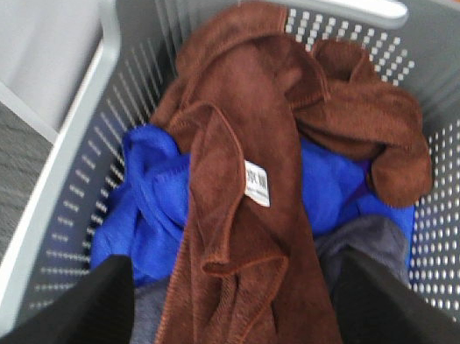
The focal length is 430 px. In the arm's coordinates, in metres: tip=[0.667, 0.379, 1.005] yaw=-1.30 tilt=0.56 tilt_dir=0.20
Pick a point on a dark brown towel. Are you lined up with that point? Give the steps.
Dark brown towel: at (249, 328)
Spot straight below the gripper: (217, 269)
Gap right in the picture: about 0.019 m
Gap up in the picture: about -0.035 m
Picture right, in the arm's axes = (cos(yaw), sin(yaw)) = (cos(-1.30), sin(-1.30)) = (0.267, -0.964)
Picture up, in the arm's axes = (-sin(yaw), cos(yaw)) = (0.964, 0.267)
Move = gap right * picture right + gap up * picture up = 0.019 * (0.267, -0.964) + (-0.035) * (0.964, 0.267) = (-0.029, -0.028) m
New position = tip + move = (0.667, 0.379) + (-0.029, -0.028) = (0.638, 0.351) m
Length of the move = sqrt((-0.029)^2 + (-0.028)^2) = 0.040 m
Lined up (within 0.02 m)? 0.040 >= 0.02, so no
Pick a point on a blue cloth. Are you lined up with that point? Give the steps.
Blue cloth: at (142, 228)
Spot straight below the gripper: (217, 269)
Gap right in the picture: about -0.057 m
Gap up in the picture: about 0.028 m
Picture right, in the arm's axes = (cos(yaw), sin(yaw)) = (cos(-1.30), sin(-1.30)) = (0.267, -0.964)
Picture up, in the arm's axes = (-sin(yaw), cos(yaw)) = (0.964, 0.267)
Move = gap right * picture right + gap up * picture up = -0.057 * (0.267, -0.964) + 0.028 * (0.964, 0.267) = (0.012, 0.062) m
New position = tip + move = (0.667, 0.379) + (0.012, 0.062) = (0.679, 0.441) m
Length of the move = sqrt(0.012^2 + 0.062^2) = 0.063 m
Lined up (within 0.02 m)? 0.063 >= 0.02, so no
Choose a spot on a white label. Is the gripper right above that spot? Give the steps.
White label: at (257, 177)
Spot straight below the gripper: (217, 269)
Gap right in the picture: about 0.025 m
Gap up in the picture: about 0.061 m
Picture right, in the arm's axes = (cos(yaw), sin(yaw)) = (cos(-1.30), sin(-1.30)) = (0.267, -0.964)
Picture up, in the arm's axes = (-sin(yaw), cos(yaw)) = (0.964, 0.267)
Move = gap right * picture right + gap up * picture up = 0.025 * (0.267, -0.964) + 0.061 * (0.964, 0.267) = (0.065, -0.008) m
New position = tip + move = (0.667, 0.379) + (0.065, -0.008) = (0.732, 0.371) m
Length of the move = sqrt(0.065^2 + (-0.008)^2) = 0.065 m
Lined up (within 0.02 m)? 0.065 >= 0.02, so no
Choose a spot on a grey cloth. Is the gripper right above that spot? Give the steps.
Grey cloth: at (150, 296)
Spot straight below the gripper: (217, 269)
Gap right in the picture: about -0.046 m
Gap up in the picture: about -0.019 m
Picture right, in the arm's axes = (cos(yaw), sin(yaw)) = (cos(-1.30), sin(-1.30)) = (0.267, -0.964)
Picture up, in the arm's axes = (-sin(yaw), cos(yaw)) = (0.964, 0.267)
Move = gap right * picture right + gap up * picture up = -0.046 * (0.267, -0.964) + (-0.019) * (0.964, 0.267) = (-0.031, 0.039) m
New position = tip + move = (0.667, 0.379) + (-0.031, 0.039) = (0.636, 0.418) m
Length of the move = sqrt((-0.031)^2 + 0.039^2) = 0.050 m
Lined up (within 0.02 m)? 0.050 >= 0.02, so no
